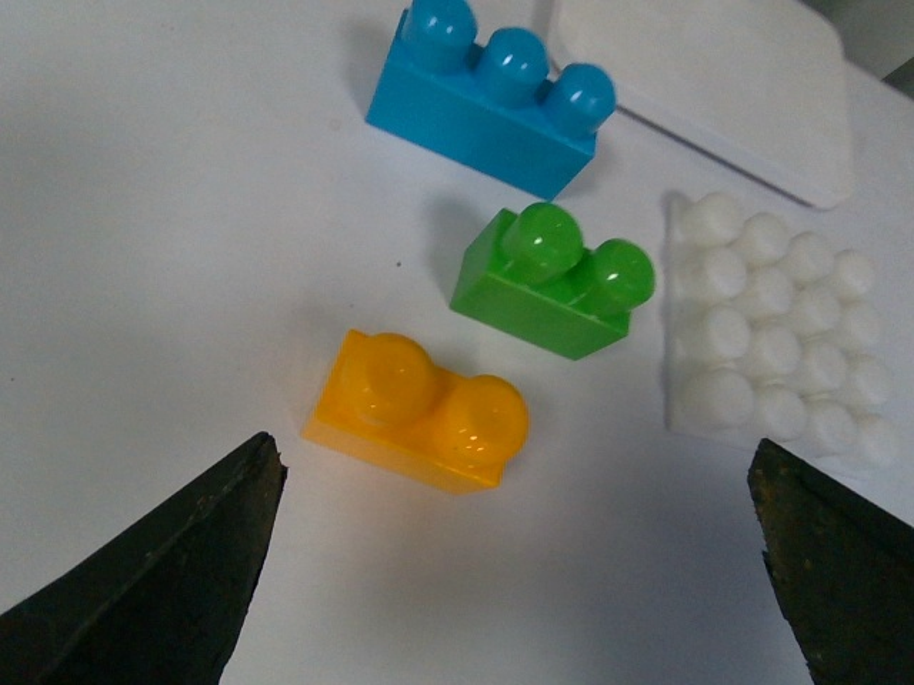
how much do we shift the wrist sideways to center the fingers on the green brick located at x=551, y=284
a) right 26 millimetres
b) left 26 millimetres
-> a) right 26 millimetres
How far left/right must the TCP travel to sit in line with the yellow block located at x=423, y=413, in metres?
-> Left 0.020 metres.
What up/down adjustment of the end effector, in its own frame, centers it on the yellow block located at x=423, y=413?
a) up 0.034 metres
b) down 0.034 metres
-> b) down 0.034 metres
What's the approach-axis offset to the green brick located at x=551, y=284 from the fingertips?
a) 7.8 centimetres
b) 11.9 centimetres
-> b) 11.9 centimetres
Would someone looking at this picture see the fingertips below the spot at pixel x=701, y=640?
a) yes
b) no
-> b) no
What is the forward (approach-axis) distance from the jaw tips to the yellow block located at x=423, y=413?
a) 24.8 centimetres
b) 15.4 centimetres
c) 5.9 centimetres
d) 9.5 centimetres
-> c) 5.9 centimetres
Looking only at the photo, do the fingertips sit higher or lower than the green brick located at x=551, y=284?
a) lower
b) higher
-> a) lower
